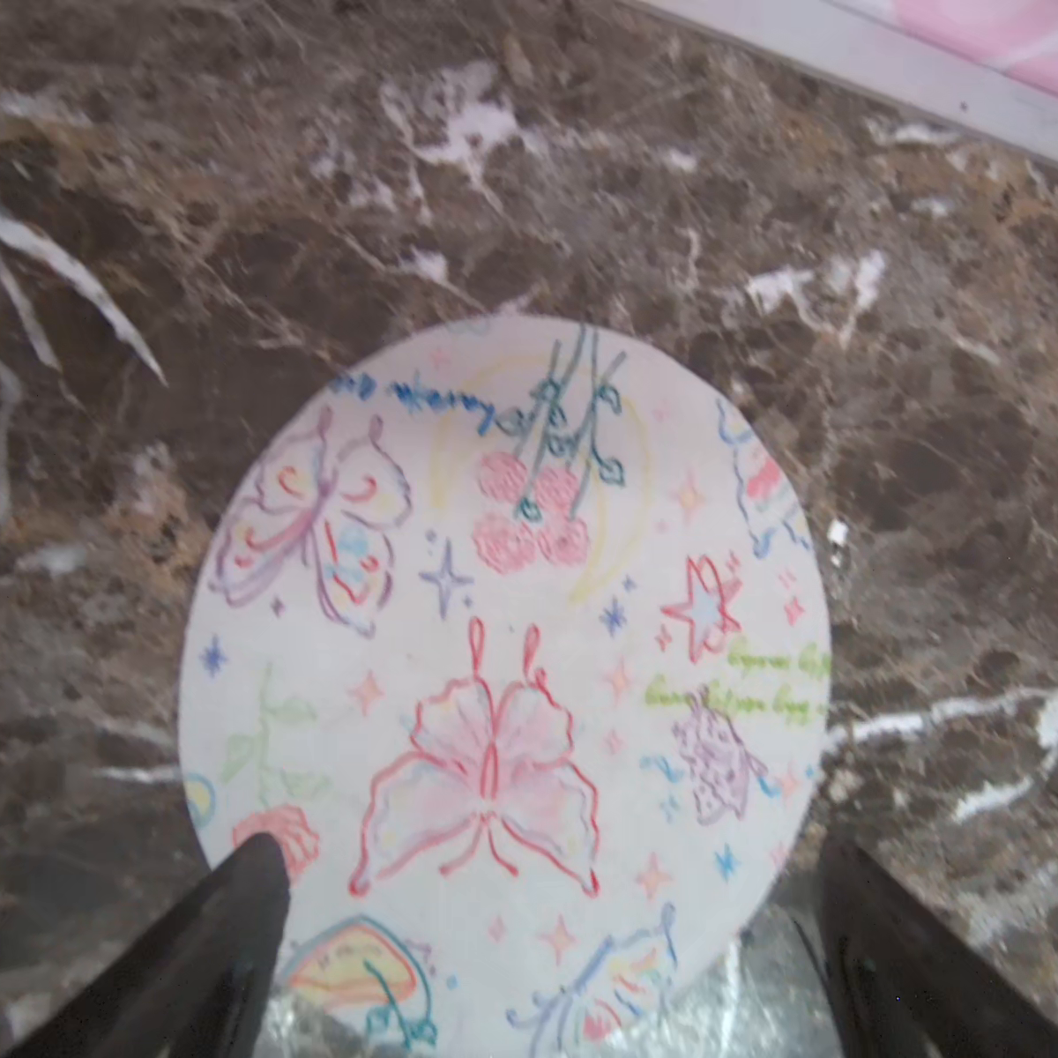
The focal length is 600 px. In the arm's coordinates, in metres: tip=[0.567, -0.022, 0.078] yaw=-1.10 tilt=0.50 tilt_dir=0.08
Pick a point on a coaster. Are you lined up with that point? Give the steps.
Coaster: pixel (503, 696)
Where the gripper would land: (503, 731)
Gap right in the picture ≈ 0.000 m
Gap up in the picture ≈ 0.009 m
Picture right, in the arm's axes = (cos(yaw), sin(yaw)) = (cos(-1.10), sin(-1.10)) = (0.454, -0.891)
Picture up, in the arm's axes = (-sin(yaw), cos(yaw)) = (0.891, 0.454)
Move = gap right × picture right + gap up × picture up = 0.000 × (0.454, -0.891) + 0.009 × (0.891, 0.454) = (0.008, 0.004) m
New position = tip + move = (0.567, -0.022) + (0.008, 0.004) = (0.575, -0.018) m
Distance to move = √(0.008² + 0.004²) = 0.009 m
Lined up (within 0.02 m)? 0.009 < 0.02, so yes
